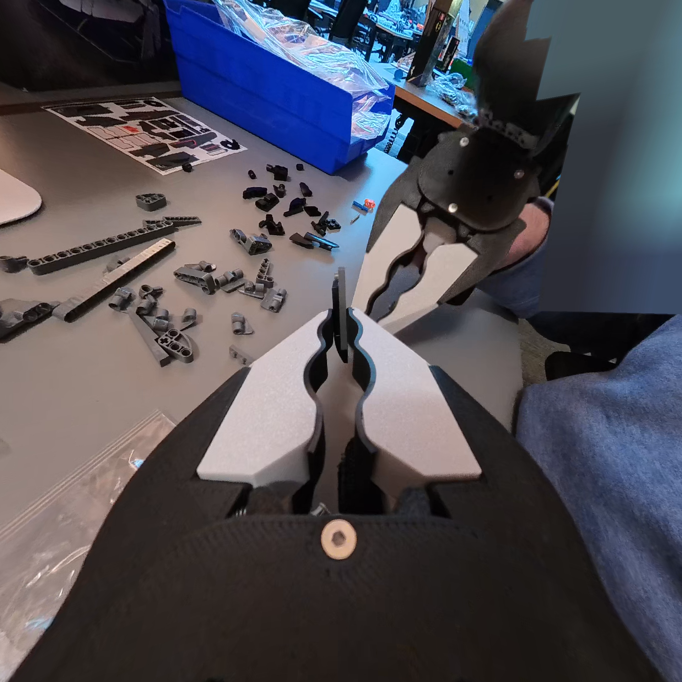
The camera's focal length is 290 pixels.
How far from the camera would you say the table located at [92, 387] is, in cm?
Approximately 16.4 centimeters.
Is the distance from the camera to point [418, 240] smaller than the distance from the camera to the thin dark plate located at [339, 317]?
No.
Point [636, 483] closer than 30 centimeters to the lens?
Yes.
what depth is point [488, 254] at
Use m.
Approximately 0.187 meters.
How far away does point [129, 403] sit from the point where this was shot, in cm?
Approximately 16.5 centimeters.
